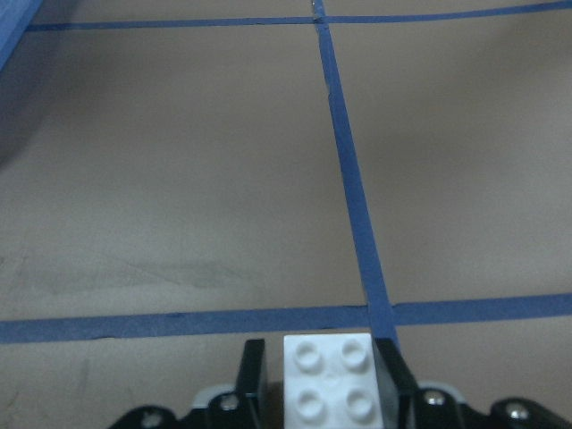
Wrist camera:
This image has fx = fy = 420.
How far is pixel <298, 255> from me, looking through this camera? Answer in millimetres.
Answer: 197 mm, roughly.
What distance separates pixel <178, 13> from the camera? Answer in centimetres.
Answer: Roughly 33.4 cm from the viewpoint.
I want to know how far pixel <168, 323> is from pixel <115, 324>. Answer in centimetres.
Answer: 2.2 cm
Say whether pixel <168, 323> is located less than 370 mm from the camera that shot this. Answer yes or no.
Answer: Yes
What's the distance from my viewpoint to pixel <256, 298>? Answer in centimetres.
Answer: The camera is 18.3 cm from pixel <256, 298>.
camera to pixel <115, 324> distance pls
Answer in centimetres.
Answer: 17.6 cm or so.
